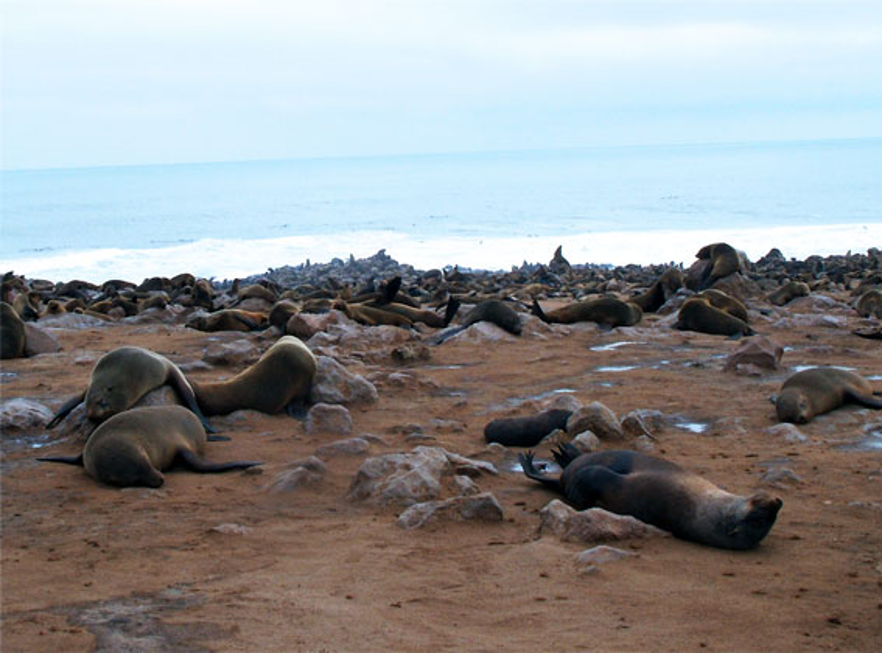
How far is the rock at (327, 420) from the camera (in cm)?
691.4
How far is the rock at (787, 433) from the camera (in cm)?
663.3
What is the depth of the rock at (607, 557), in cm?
419.9
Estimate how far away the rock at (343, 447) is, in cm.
623.4
